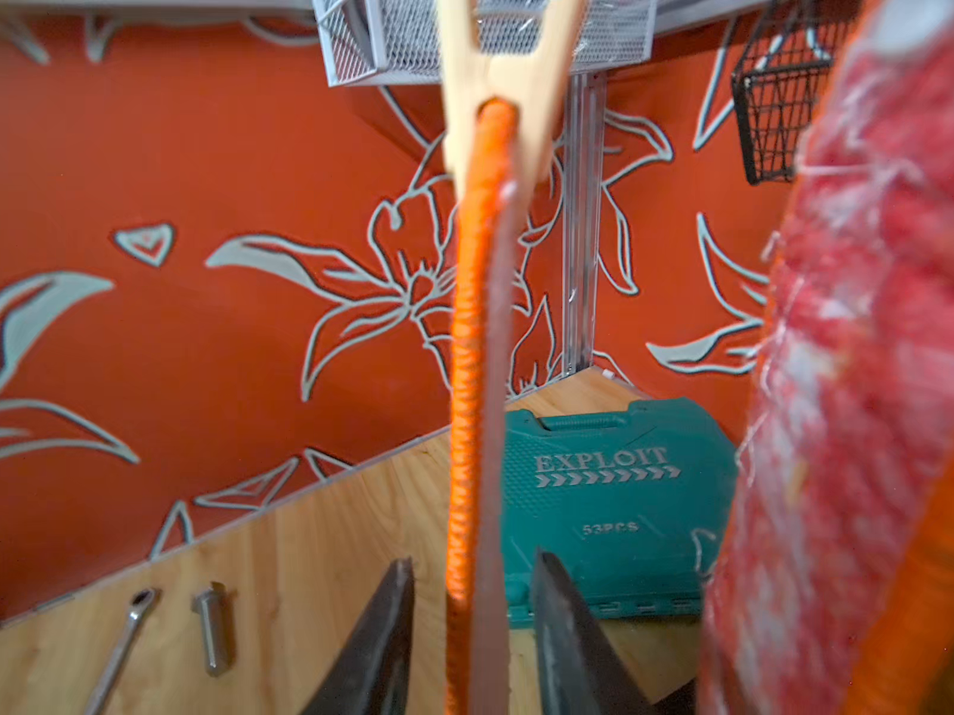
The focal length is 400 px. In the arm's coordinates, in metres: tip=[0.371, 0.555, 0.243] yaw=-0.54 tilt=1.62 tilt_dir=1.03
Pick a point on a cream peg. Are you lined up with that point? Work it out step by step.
Cream peg: pixel (502, 67)
Going straight down, the gripper lands at: (475, 576)
Gap right in the picture: about 0.012 m
Gap up in the picture: about 0.011 m
Picture right, in the arm's axes = (cos(yaw), sin(yaw)) = (cos(-0.54), sin(-0.54)) = (0.858, -0.514)
Picture up, in the arm's axes = (-sin(yaw), cos(yaw)) = (0.514, 0.858)
Move = gap right * picture right + gap up * picture up = 0.012 * (0.858, -0.514) + 0.011 * (0.514, 0.858) = (0.016, 0.003) m
Goal = tip + move = (0.371, 0.555) + (0.016, 0.003) = (0.387, 0.558) m
Length of the move = sqrt(0.016^2 + 0.003^2) = 0.016 m
Lined up (within 0.02 m)? 0.016 < 0.02, so yes
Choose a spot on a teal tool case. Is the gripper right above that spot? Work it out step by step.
Teal tool case: pixel (613, 495)
Going straight down, the gripper lands at: (475, 576)
Gap right in the picture: about 0.097 m
Gap up in the picture: about 0.182 m
Picture right, in the arm's axes = (cos(yaw), sin(yaw)) = (cos(-0.54), sin(-0.54)) = (0.858, -0.514)
Picture up, in the arm's axes = (-sin(yaw), cos(yaw)) = (0.514, 0.858)
Move = gap right * picture right + gap up * picture up = 0.097 * (0.858, -0.514) + 0.182 * (0.514, 0.858) = (0.177, 0.106) m
Goal = tip + move = (0.371, 0.555) + (0.177, 0.106) = (0.548, 0.661) m
Length of the move = sqrt(0.177^2 + 0.106^2) = 0.206 m
Lined up (within 0.02 m)? 0.206 >= 0.02, so no
